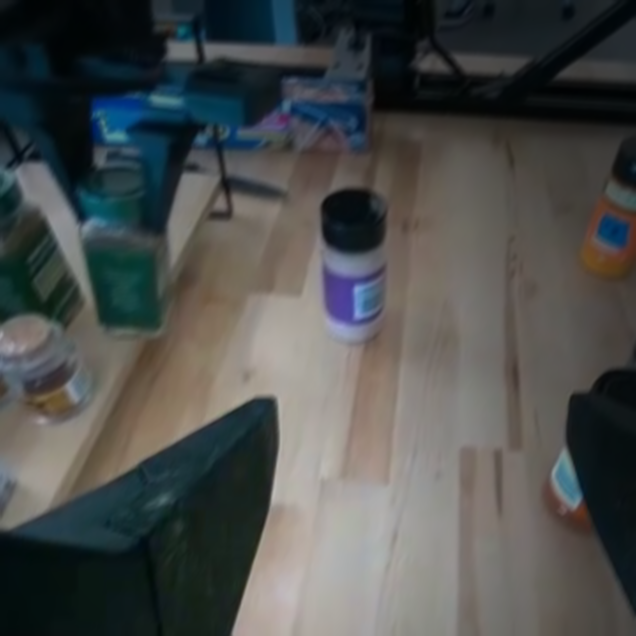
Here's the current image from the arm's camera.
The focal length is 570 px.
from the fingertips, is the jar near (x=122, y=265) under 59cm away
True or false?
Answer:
true
